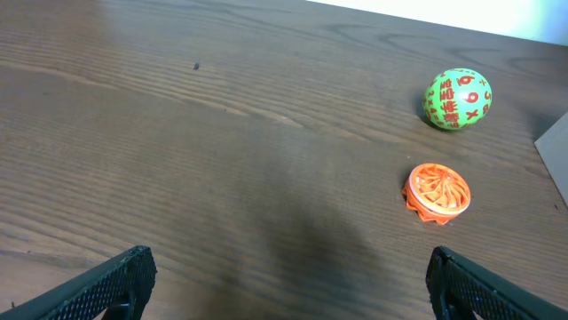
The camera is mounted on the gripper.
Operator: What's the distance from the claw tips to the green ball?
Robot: About 27.8 centimeters.
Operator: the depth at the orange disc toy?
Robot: About 24.2 centimeters.
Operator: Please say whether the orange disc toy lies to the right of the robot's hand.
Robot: Yes.
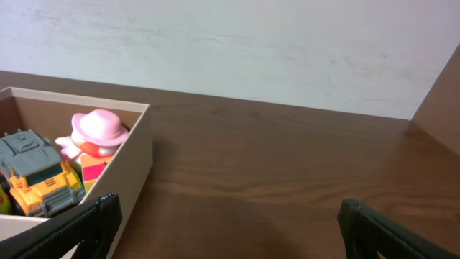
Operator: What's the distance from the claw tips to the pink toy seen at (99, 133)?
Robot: About 22.2 centimeters.
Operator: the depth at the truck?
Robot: About 23.6 centimeters.
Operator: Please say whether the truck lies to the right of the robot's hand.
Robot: No.
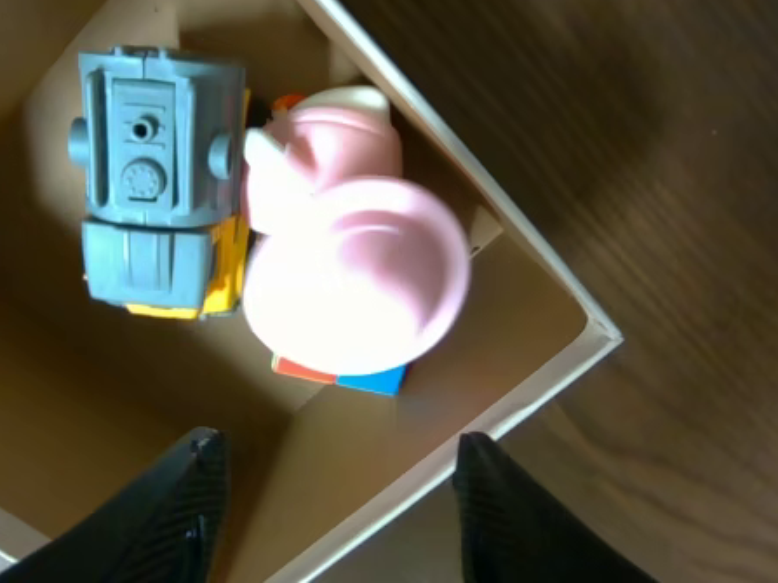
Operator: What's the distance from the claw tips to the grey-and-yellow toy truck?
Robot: About 11.1 centimeters.
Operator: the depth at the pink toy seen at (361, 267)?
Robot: About 15.9 centimeters.
